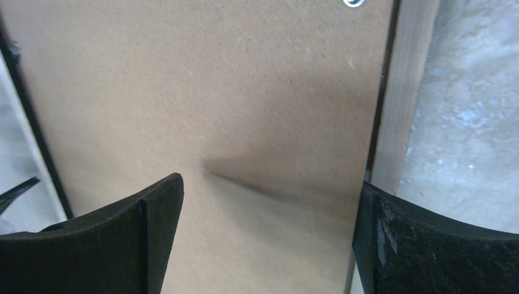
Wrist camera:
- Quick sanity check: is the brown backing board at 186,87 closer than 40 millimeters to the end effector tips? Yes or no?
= No
